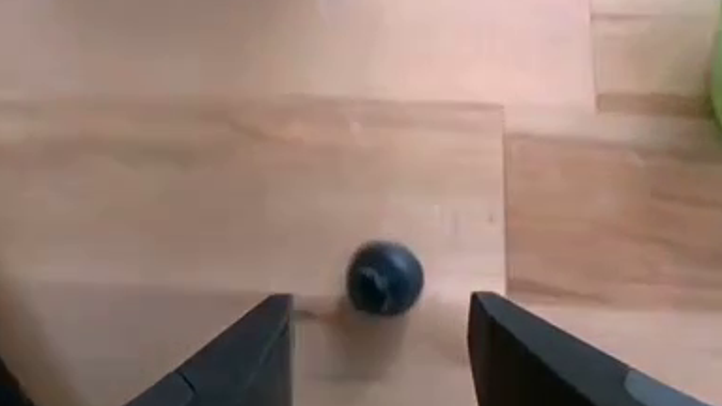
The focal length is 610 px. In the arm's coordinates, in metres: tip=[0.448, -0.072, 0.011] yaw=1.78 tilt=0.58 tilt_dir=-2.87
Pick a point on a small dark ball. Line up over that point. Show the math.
Small dark ball: pixel (384, 279)
Going straight down, the gripper lands at: (386, 320)
Offset right in the image ≈ -0.001 m
Offset up in the image ≈ 0.007 m
Image right, in the arm's axes = (cos(yaw), sin(yaw)) = (cos(1.78), sin(1.78)) = (-0.208, 0.978)
Image up, in the arm's axes = (-sin(yaw), cos(yaw)) = (-0.978, -0.208)
Move = offset right * image right + offset up * image up = -0.001 * (-0.208, 0.978) + 0.007 * (-0.978, -0.208) = (-0.007, -0.002) m
Goal = tip + move = (0.448, -0.072) + (-0.007, -0.002) = (0.441, -0.074) m
Distance to move = sqrt((-0.007)^2 + (-0.002)^2) = 0.007 m
Lined up to begin with (within 0.02 m)? 0.007 < 0.02, so yes
